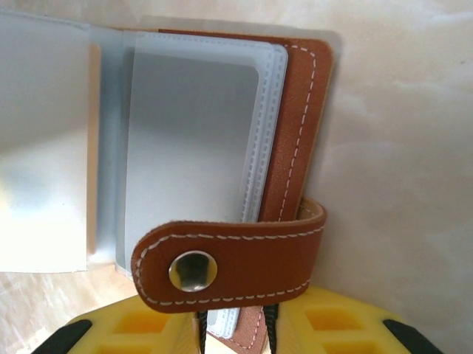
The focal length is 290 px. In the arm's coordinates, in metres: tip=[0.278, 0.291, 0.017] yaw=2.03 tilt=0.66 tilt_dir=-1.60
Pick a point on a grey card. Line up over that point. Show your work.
Grey card: pixel (188, 162)
Spot straight below the gripper: (249, 281)
Error right in the picture ≈ -0.014 m
Error up in the picture ≈ 0.041 m
Picture right, in the arm's axes = (cos(yaw), sin(yaw)) = (cos(2.03), sin(2.03)) = (-0.443, 0.896)
Picture up, in the arm's axes = (-sin(yaw), cos(yaw)) = (-0.896, -0.443)
Move = error right × picture right + error up × picture up = -0.014 × (-0.443, 0.896) + 0.041 × (-0.896, -0.443) = (-0.031, -0.031) m
Target = tip + move = (0.278, 0.291) + (-0.031, -0.031) = (0.247, 0.260) m
Distance to move = √((-0.031)² + (-0.031)²) = 0.044 m
Lined up already (within 0.02 m)? 0.044 ≥ 0.02, so no
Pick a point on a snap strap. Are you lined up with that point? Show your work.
Snap strap: pixel (229, 265)
Spot straight below the gripper: (249, 281)
Error right in the picture ≈ 0.016 m, after correcting for the viewing angle (in raw pixels, the point is left of the landing spot)
Error up in the picture ≈ 0.022 m
Picture right, in the arm's axes = (cos(yaw), sin(yaw)) = (cos(2.03), sin(2.03)) = (-0.443, 0.896)
Picture up, in the arm's axes = (-sin(yaw), cos(yaw)) = (-0.896, -0.443)
Move = error right × picture right + error up × picture up = 0.016 × (-0.443, 0.896) + 0.022 × (-0.896, -0.443) = (-0.027, 0.005) m
Target = tip + move = (0.278, 0.291) + (-0.027, 0.005) = (0.251, 0.296) m
Distance to move = √((-0.027)² + 0.005²) = 0.027 m
Lined up (within 0.02 m)? 0.027 ≥ 0.02, so no
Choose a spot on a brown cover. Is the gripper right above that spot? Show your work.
Brown cover: pixel (295, 133)
Spot straight below the gripper: (249, 281)
Error right in the picture ≈ 0.018 m
Error up in the picture ≈ 0.050 m
Picture right, in the arm's axes = (cos(yaw), sin(yaw)) = (cos(2.03), sin(2.03)) = (-0.443, 0.896)
Picture up, in the arm's axes = (-sin(yaw), cos(yaw)) = (-0.896, -0.443)
Move = error right × picture right + error up × picture up = 0.018 × (-0.443, 0.896) + 0.050 × (-0.896, -0.443) = (-0.053, -0.006) m
Target = tip + move = (0.278, 0.291) + (-0.053, -0.006) = (0.225, 0.285) m
Distance to move = √((-0.053)² + (-0.006)²) = 0.053 m
Lined up (within 0.02 m)? 0.053 ≥ 0.02, so no
